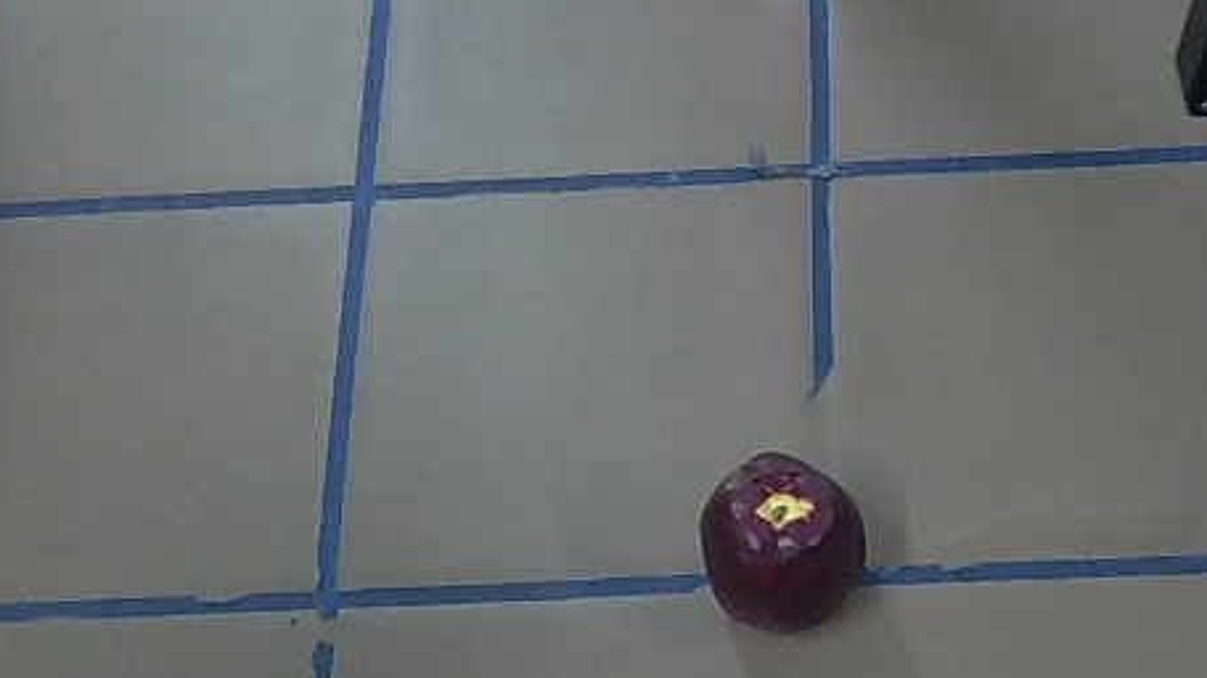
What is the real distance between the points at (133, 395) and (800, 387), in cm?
34.3
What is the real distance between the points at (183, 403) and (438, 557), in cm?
16.5
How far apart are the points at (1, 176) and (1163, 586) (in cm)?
66.1
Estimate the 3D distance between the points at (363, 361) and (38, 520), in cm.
17.9
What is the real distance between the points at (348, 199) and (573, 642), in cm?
29.4
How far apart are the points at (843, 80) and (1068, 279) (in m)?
0.17
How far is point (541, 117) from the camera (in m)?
1.00
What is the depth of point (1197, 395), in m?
0.91
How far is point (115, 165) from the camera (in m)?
1.01
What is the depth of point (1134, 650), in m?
0.86
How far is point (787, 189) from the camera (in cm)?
98.1
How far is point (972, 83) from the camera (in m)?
1.00
